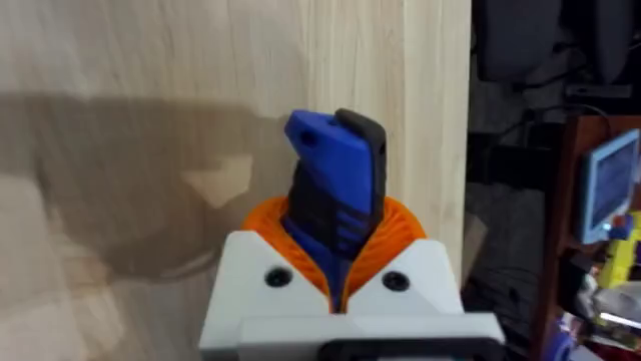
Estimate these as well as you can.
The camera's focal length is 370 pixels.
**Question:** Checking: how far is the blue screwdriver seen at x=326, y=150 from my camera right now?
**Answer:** about 16.3 cm

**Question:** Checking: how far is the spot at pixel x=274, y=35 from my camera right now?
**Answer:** about 22.9 cm

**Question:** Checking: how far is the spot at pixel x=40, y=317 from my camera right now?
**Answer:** about 18.3 cm

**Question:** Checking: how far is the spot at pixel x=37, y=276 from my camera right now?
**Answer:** about 17.7 cm

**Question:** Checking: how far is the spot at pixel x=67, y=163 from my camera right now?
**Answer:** about 17.5 cm

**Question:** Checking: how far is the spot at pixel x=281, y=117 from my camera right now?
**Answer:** about 24.7 cm

